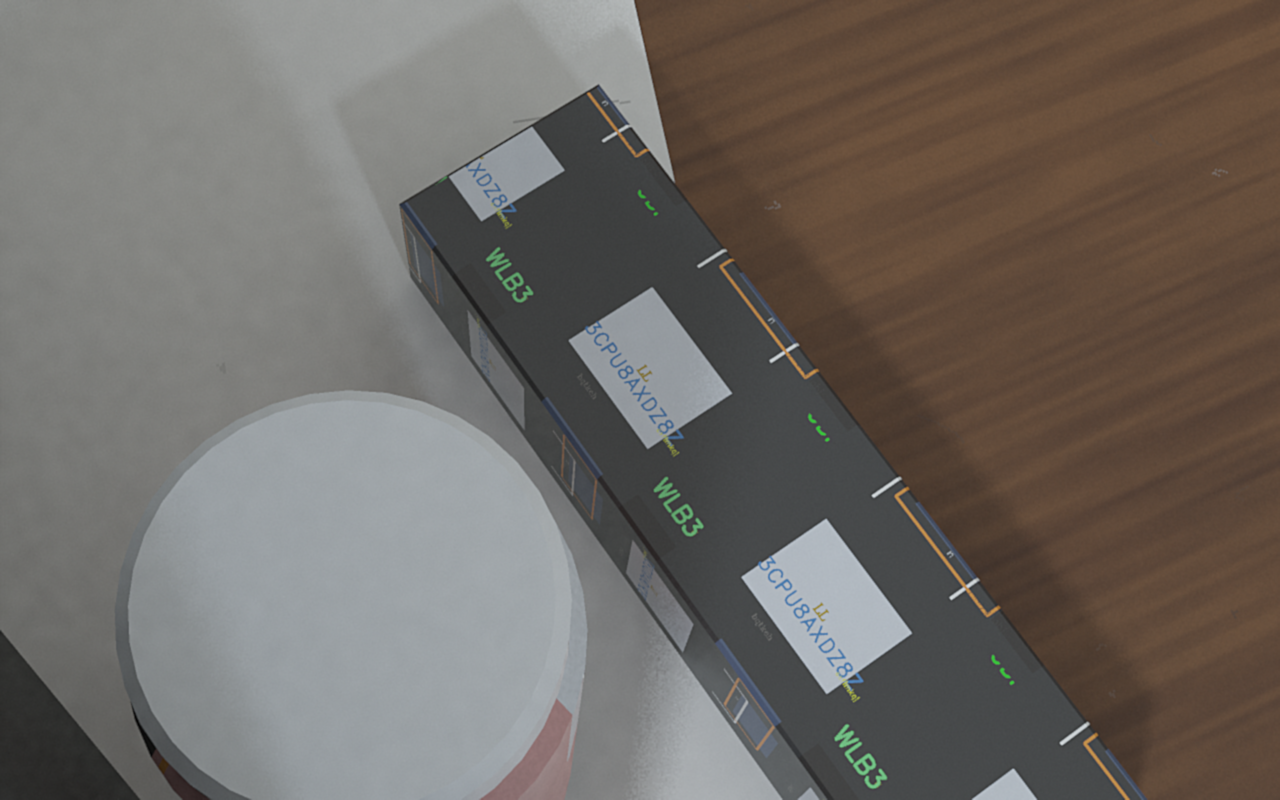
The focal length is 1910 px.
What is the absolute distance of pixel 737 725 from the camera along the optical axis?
1.141 feet

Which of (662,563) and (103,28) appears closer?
(662,563)

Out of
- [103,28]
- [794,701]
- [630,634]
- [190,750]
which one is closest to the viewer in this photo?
[190,750]

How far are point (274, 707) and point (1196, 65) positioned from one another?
0.266 metres

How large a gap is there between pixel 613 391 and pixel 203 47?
4.94 inches

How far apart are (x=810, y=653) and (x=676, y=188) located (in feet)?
0.291

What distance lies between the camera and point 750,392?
338 mm

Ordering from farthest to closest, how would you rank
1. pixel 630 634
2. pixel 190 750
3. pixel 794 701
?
pixel 630 634 → pixel 794 701 → pixel 190 750

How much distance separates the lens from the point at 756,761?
352 mm

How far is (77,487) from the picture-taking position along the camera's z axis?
1.192 ft

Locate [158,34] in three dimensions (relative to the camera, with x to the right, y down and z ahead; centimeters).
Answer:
(-10.0, -7.6, 39.5)

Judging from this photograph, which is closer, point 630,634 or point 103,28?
point 630,634

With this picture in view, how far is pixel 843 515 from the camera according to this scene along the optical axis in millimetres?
332

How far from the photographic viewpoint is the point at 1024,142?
0.400 meters

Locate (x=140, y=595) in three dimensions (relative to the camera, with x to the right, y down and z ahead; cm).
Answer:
(-6.0, 2.4, 23.1)

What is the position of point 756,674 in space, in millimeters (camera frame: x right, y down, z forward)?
(20, 46, 322)

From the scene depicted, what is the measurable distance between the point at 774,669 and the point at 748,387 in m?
0.050

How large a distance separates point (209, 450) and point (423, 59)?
177mm

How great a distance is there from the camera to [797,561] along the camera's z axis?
0.329 metres

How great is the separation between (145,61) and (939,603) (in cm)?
19.6

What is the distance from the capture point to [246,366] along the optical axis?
37.3cm

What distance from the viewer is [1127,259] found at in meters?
0.393
